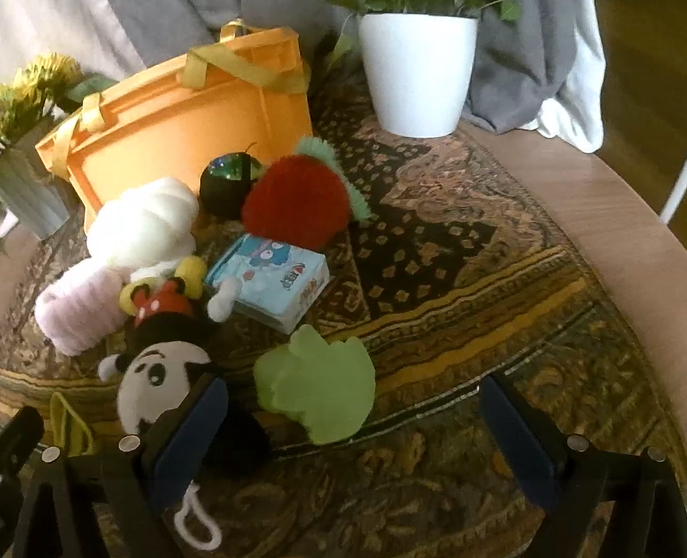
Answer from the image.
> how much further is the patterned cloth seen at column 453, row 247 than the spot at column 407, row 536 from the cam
The patterned cloth seen at column 453, row 247 is 0.115 meters farther back.
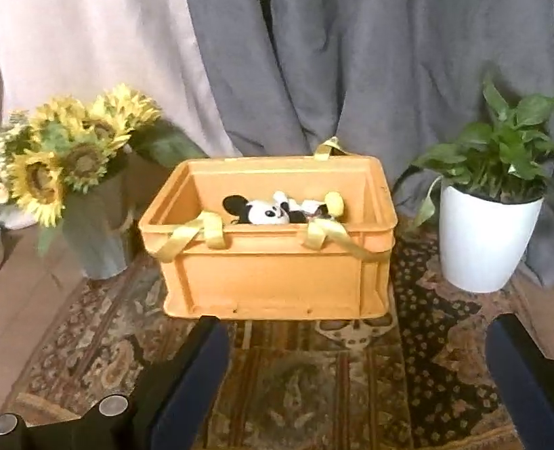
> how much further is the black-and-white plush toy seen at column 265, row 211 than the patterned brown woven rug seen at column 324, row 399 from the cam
The black-and-white plush toy seen at column 265, row 211 is 0.090 meters farther back.
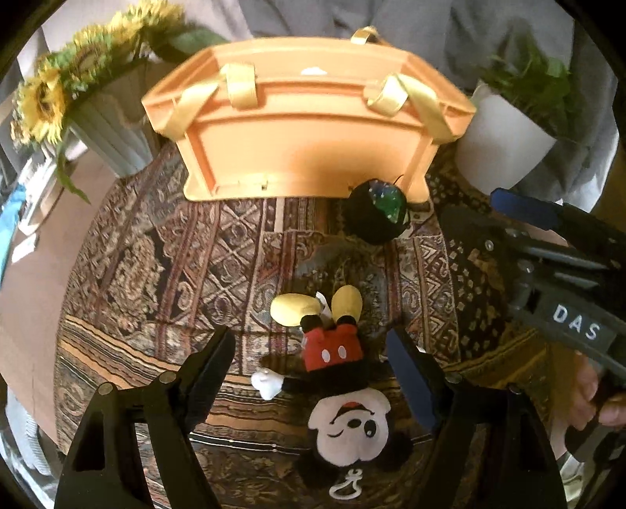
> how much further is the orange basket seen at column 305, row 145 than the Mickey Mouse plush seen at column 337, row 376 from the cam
The orange basket seen at column 305, row 145 is 0.050 meters farther back.
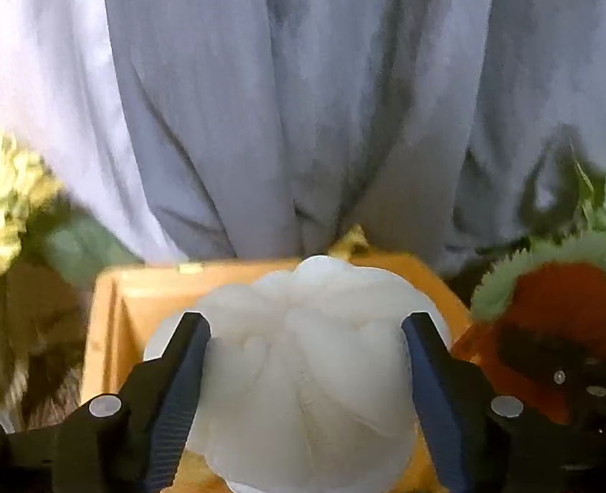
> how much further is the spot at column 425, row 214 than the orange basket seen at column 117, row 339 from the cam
The spot at column 425, row 214 is 0.117 meters farther back.
